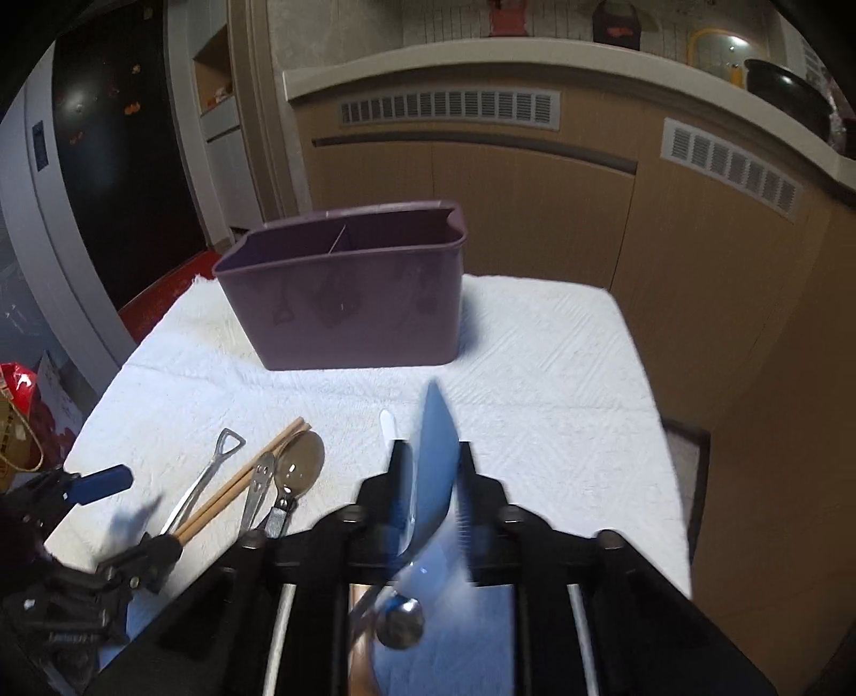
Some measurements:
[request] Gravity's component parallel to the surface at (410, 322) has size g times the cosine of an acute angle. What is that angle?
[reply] 0 deg
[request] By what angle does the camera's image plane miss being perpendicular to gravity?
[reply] 47 deg
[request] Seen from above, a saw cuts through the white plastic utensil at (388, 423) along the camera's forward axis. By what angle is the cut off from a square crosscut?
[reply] 77 deg
